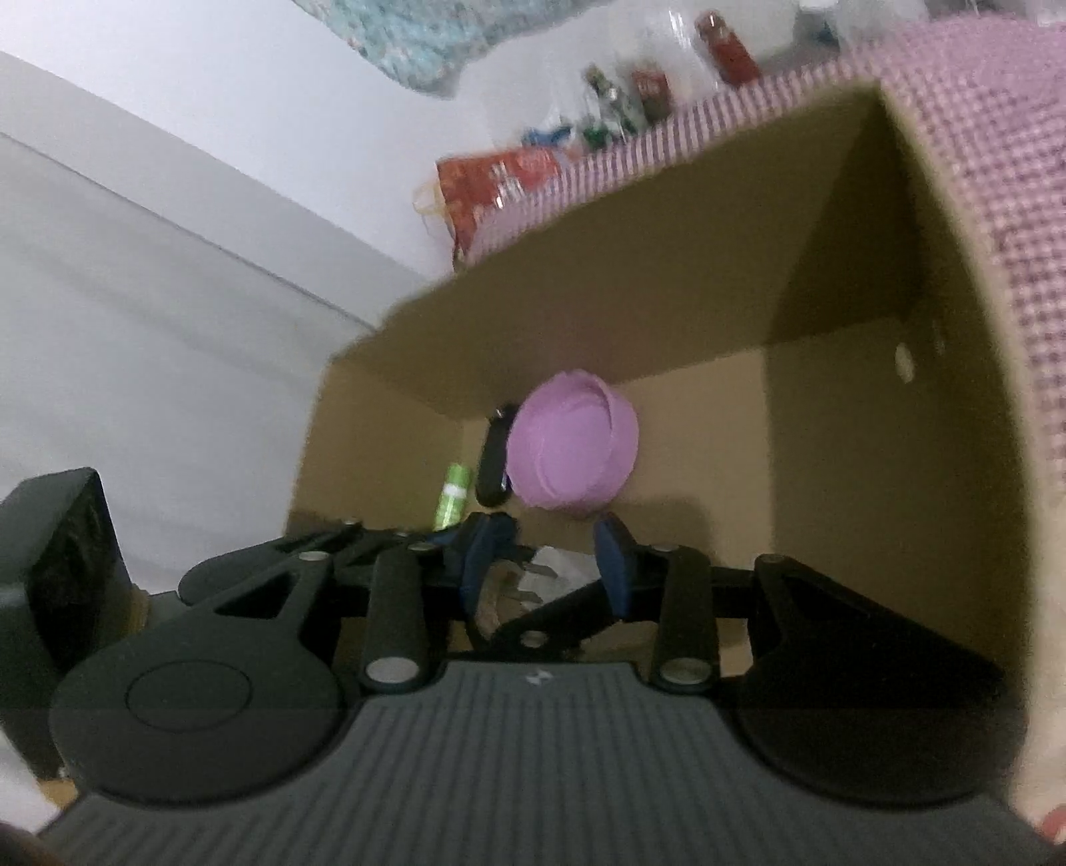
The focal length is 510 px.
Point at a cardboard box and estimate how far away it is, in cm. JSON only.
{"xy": [749, 290], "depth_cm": 20.0}
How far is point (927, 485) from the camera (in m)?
0.153
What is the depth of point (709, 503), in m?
0.222
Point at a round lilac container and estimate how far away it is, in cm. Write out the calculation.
Position in the image: (571, 443)
Edges: (565, 509), (580, 370)
Apparent span = √((580 − 565)² + (509 − 370)²) = 140 px
Actual span ≈ 7.4 cm
Depth = focal length × actual span / apparent span = 510 × 7.4 / 140 = 27.0 cm
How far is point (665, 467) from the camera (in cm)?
24.6
